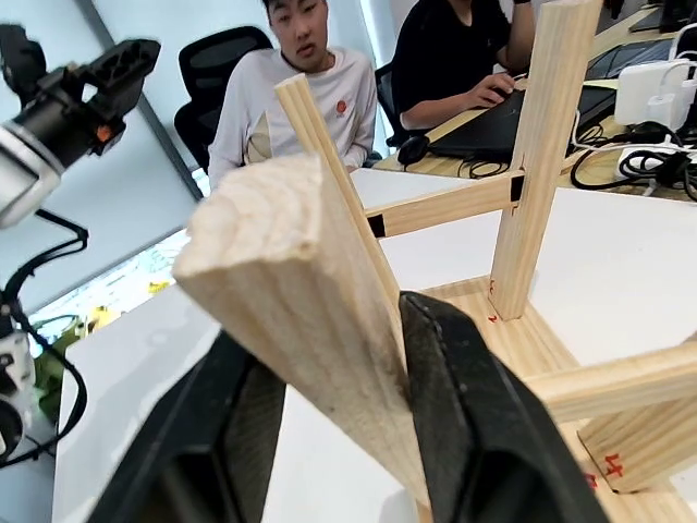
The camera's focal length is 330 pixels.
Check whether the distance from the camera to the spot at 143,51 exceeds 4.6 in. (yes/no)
Yes
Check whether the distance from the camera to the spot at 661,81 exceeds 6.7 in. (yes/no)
Yes
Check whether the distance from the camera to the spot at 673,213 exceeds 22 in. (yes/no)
No
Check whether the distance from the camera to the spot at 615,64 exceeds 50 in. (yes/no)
No
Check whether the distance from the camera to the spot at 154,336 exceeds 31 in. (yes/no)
No
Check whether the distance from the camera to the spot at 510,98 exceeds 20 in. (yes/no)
Yes
